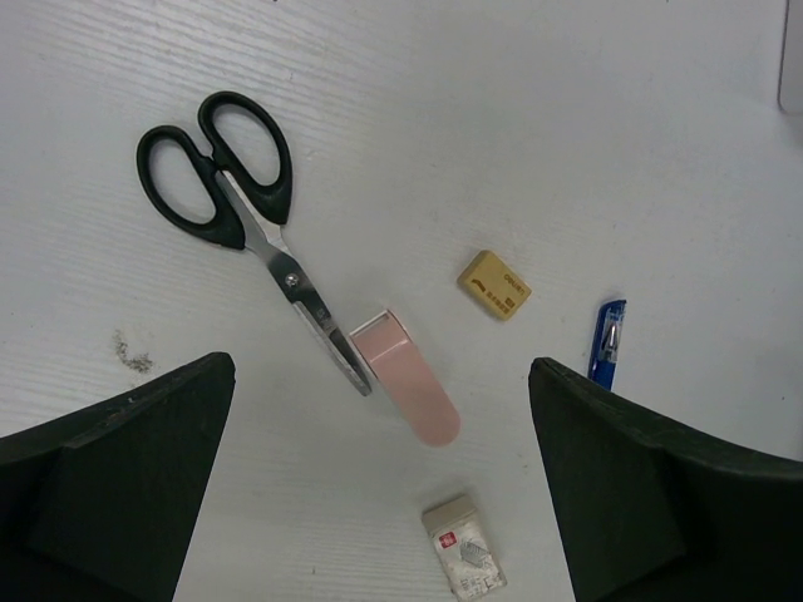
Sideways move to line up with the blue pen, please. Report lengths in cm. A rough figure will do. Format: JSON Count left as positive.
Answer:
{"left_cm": -13}
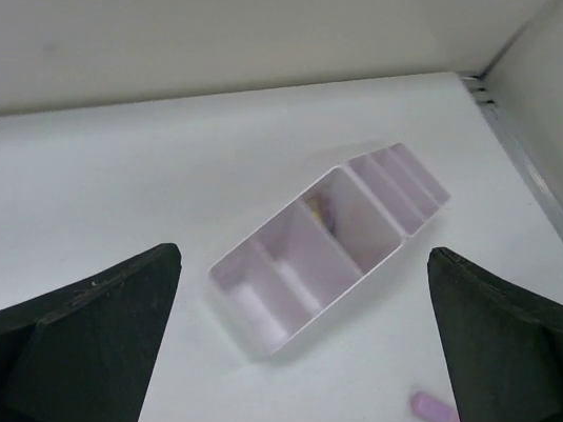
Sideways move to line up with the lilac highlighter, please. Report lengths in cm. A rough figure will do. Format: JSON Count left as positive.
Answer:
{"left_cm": -12}
